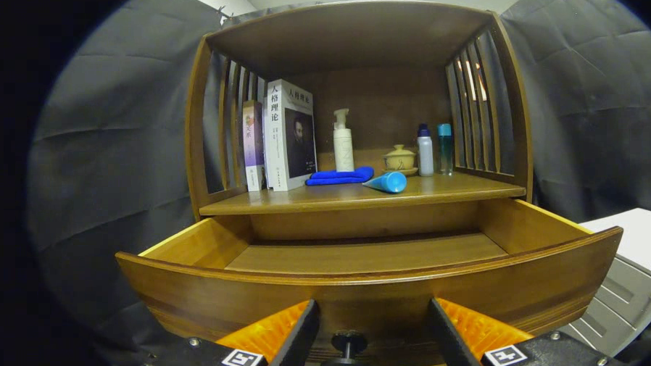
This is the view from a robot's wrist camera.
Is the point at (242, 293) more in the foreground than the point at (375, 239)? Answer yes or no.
yes
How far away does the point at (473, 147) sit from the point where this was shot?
18.1 inches
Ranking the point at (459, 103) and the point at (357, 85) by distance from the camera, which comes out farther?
the point at (357, 85)
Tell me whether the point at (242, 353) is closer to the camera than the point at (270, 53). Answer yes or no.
yes
